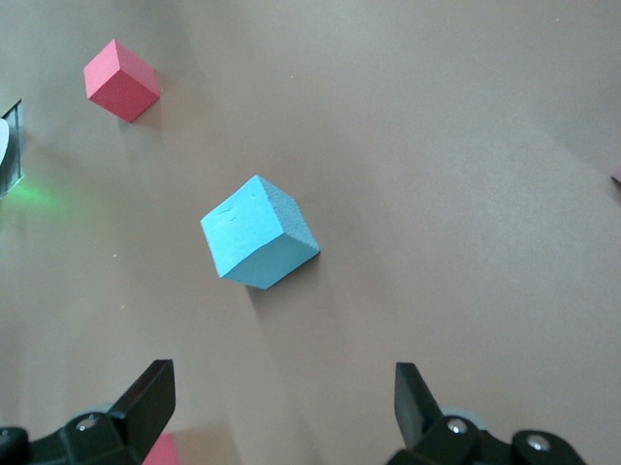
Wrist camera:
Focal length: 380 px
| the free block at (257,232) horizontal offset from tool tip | Left: 2.9 centimetres |
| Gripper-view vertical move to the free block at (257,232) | Up |
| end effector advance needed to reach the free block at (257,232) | 12.2 centimetres |
